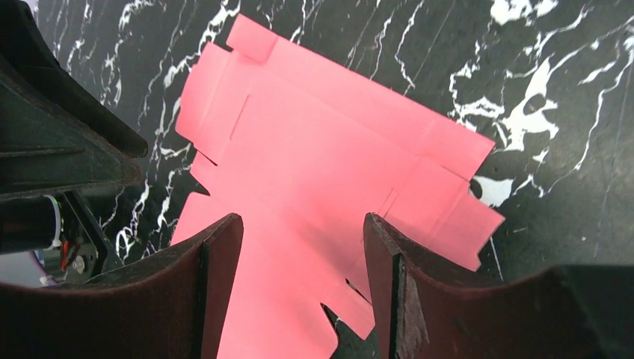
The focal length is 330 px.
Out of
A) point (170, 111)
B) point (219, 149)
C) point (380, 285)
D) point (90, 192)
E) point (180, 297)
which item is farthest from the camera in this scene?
point (90, 192)

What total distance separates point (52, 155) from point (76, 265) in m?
0.247

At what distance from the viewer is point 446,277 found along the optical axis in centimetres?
7.4

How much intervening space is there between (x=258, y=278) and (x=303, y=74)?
13.7 centimetres

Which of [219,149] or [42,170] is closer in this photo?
[42,170]

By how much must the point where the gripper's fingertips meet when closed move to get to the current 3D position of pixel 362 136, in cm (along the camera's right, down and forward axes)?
(3.3, -4.3, 3.1)

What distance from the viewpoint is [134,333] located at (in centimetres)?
6.1

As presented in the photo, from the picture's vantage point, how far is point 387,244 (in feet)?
0.334

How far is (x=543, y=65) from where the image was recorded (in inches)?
5.38

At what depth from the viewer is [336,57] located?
19.1 centimetres

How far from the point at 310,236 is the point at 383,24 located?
0.127 metres

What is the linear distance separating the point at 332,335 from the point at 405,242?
0.113 meters

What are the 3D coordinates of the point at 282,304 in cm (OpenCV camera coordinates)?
(-2.3, 7.8, 20.7)

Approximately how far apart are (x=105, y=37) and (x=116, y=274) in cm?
36.5

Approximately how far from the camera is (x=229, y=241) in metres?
0.130

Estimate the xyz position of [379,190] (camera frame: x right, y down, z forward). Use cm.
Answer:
(3.3, 0.4, 17.4)

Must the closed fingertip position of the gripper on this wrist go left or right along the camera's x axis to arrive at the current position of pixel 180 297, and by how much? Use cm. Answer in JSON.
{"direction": "left", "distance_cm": 2.7}

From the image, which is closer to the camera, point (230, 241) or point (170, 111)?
point (230, 241)

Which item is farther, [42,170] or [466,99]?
[42,170]

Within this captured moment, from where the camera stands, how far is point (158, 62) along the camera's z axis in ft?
0.947

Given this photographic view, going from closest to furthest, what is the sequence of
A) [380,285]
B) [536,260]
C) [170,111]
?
[380,285] → [536,260] → [170,111]

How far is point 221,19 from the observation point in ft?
0.804

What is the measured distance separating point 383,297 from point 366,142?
9.3 cm

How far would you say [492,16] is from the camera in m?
0.147

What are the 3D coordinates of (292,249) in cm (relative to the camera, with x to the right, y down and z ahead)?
(-1.6, 4.2, 20.4)

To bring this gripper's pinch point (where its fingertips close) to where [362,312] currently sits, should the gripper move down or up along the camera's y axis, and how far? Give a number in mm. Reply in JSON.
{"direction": "down", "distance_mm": 54}

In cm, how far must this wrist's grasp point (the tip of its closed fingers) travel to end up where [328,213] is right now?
4.4
